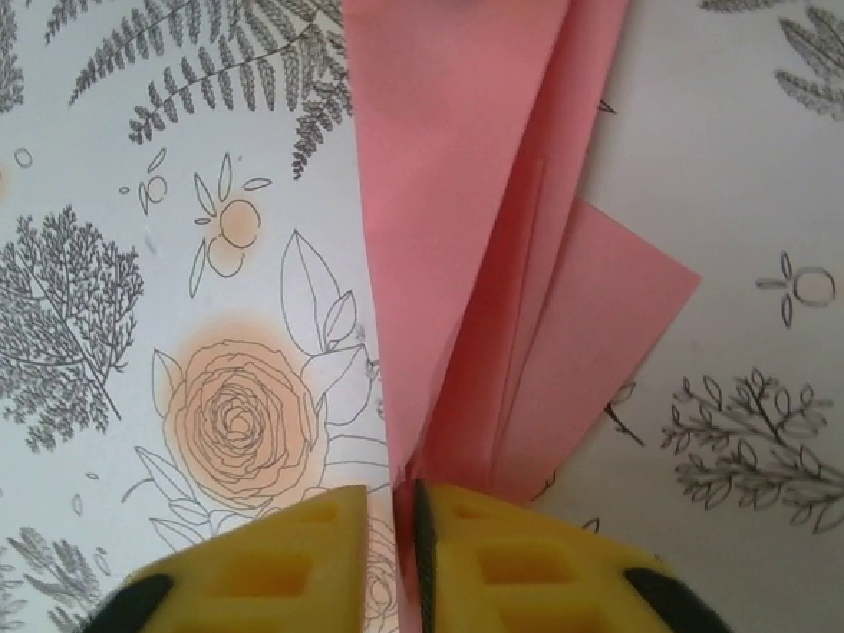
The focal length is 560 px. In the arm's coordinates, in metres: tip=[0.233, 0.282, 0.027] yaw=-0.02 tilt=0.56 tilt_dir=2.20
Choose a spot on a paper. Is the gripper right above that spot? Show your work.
Paper: pixel (485, 210)
Going straight down, the gripper lands at: (419, 483)
Gap right in the picture ≈ 0.013 m
Gap up in the picture ≈ 0.051 m
Picture right, in the arm's axes = (cos(yaw), sin(yaw)) = (cos(-0.02), sin(-0.02)) = (1.000, -0.020)
Picture up, in the arm's axes = (-sin(yaw), cos(yaw)) = (0.020, 1.000)
Move = gap right × picture right + gap up × picture up = 0.013 × (1.000, -0.020) + 0.051 × (0.020, 1.000) = (0.014, 0.051) m
New position = tip + move = (0.233, 0.282) + (0.014, 0.051) = (0.247, 0.333) m
Distance to move = √(0.014² + 0.051²) = 0.053 m
Lined up (within 0.02 m)? 0.053 ≥ 0.02, so no
